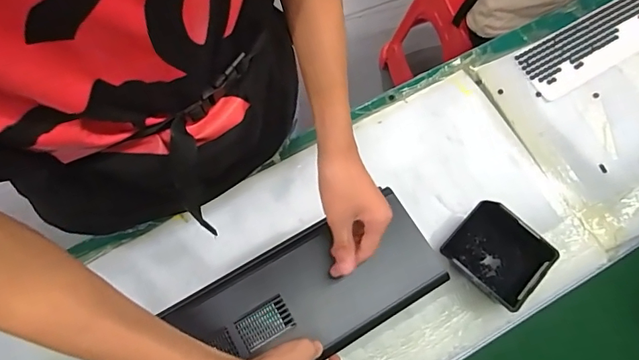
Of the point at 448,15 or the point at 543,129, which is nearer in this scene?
the point at 543,129

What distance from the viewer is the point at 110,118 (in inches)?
13.98

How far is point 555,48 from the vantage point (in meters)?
0.88

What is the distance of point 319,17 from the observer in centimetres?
43.3

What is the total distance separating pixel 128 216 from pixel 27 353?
13.47 inches

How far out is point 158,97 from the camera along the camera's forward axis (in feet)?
1.19

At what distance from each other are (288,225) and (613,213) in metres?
0.55

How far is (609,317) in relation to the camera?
1.04 meters

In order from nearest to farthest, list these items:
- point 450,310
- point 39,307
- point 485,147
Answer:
1. point 39,307
2. point 450,310
3. point 485,147

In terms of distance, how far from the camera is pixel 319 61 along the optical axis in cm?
44.7

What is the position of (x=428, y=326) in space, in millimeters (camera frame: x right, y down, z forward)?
(165, 222, 701)

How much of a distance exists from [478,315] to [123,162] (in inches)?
21.77

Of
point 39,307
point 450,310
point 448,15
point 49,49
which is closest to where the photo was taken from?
point 49,49

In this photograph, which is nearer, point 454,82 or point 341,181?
point 341,181

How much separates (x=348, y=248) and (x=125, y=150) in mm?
234

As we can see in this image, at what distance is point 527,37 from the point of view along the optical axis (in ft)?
2.89

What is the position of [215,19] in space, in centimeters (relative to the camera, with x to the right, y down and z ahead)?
(-7.7, -11.9, 34.1)

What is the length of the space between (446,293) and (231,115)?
47.3 cm

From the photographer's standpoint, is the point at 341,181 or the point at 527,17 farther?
the point at 527,17

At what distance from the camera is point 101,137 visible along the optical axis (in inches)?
14.35

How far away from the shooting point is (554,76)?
0.85 meters

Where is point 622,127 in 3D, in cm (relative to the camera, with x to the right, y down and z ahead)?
(53.7, -9.2, 81.9)

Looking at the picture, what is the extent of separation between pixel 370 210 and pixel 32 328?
0.974 feet
